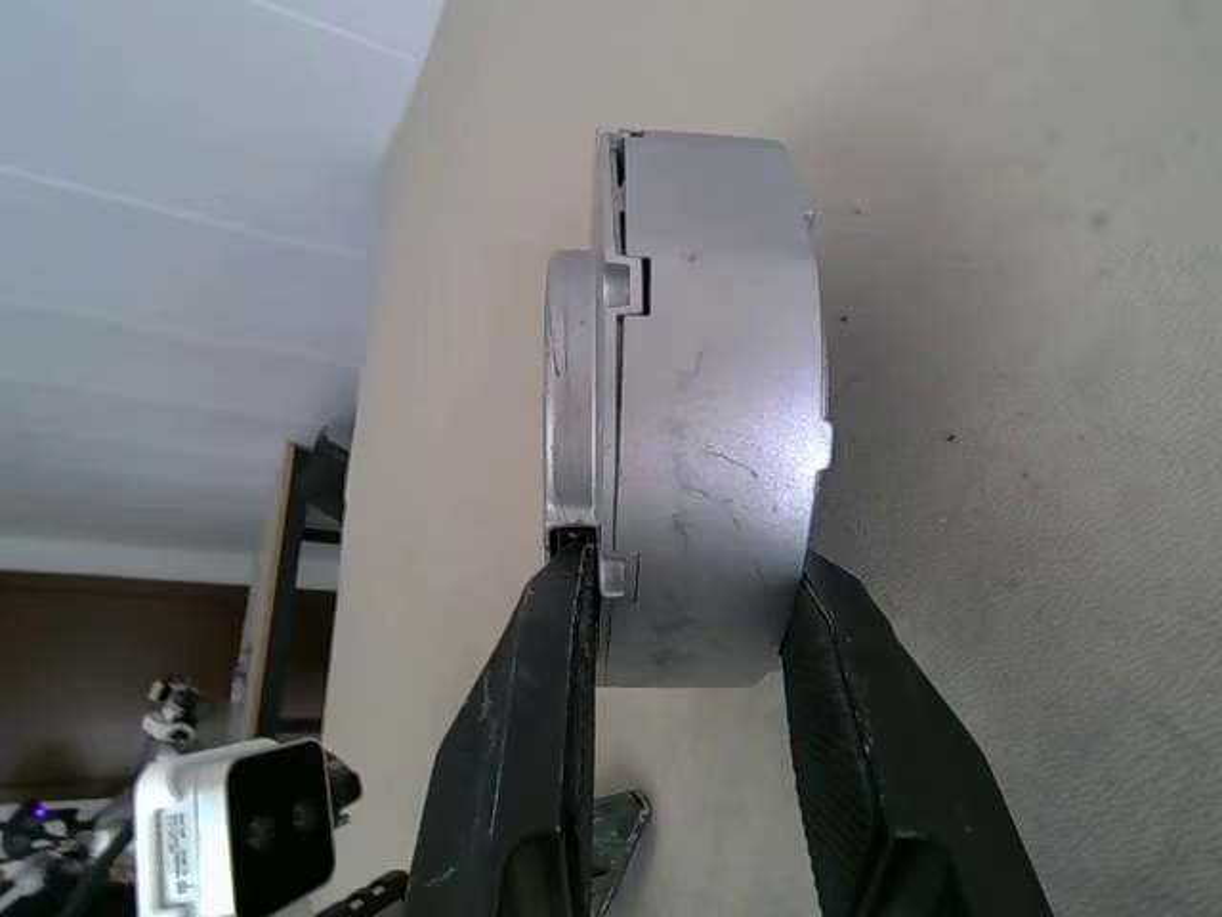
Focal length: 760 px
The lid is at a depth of 9 cm.
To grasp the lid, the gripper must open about 3 cm.
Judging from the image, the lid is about 7 cm long.
